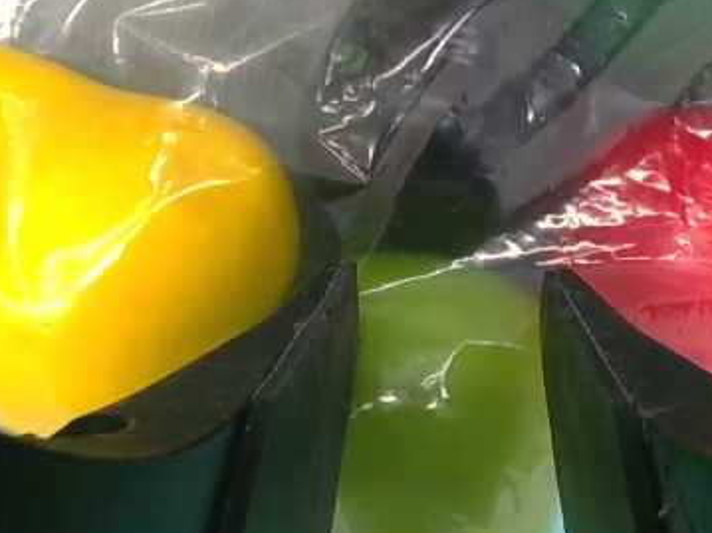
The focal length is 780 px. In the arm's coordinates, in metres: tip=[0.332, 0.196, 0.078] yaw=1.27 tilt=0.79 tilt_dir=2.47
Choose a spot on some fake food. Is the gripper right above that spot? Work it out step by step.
Fake food: at (82, 230)
Going straight down, the gripper lands at: (446, 282)
Offset right in the picture ~ -0.063 m
Offset up in the picture ~ 0.015 m
Picture right, in the arm's axes = (cos(yaw), sin(yaw)) = (cos(1.27), sin(1.27)) = (0.296, 0.955)
Picture up, in the arm's axes = (-sin(yaw), cos(yaw)) = (-0.955, 0.296)
Move = offset right * picture right + offset up * picture up = -0.063 * (0.296, 0.955) + 0.015 * (-0.955, 0.296) = (-0.033, -0.056) m
Target = tip + move = (0.332, 0.196) + (-0.033, -0.056) = (0.299, 0.140) m
Length of the move = sqrt((-0.033)**2 + (-0.056)**2) = 0.065 m
Lined up (within 0.02 m)? 0.065 >= 0.02, so no
